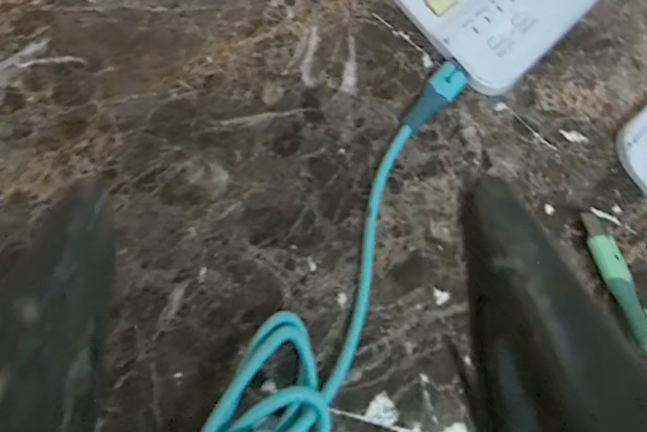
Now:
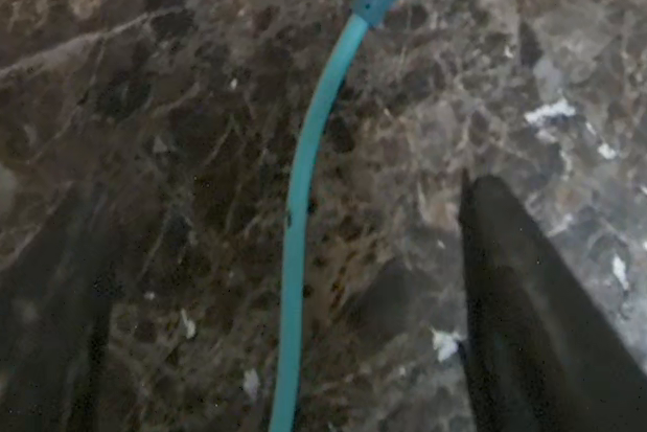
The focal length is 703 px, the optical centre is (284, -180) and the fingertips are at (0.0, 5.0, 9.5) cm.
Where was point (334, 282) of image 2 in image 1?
[386, 256]
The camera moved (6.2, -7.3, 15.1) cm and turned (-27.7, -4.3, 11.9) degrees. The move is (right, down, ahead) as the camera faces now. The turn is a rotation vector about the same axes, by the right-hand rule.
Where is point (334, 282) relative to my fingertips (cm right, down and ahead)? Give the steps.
In image 1: (386, 256)
Lens distortion: small
Corrected for the turn = (386, 256) rotated by (27.7, 4.3, -11.9) degrees = (467, -155)
Shift in y = -155 - 282 = -437 px
Pixels from centre = -155 - (-180) = 25 px
Depth = (focal length * move down - pixels from centre * move ahead) / shift = (703 * (-7.3) - 25 * 15.1) / (-437) = (-5131.9 - 377.5) / (-437) = -5509.4 / (-437) = 12.6 cm
Right of the camera: about 0.9 cm
Down from the camera: about 7.8 cm
Offset = (right, down, depth) - fingertips = (0.9, 7.8, 12.6) - (0.0, 5.0, 9.5) = (0.9, 2.8, 3.1) cm
Is that point where the fingertips would close? no
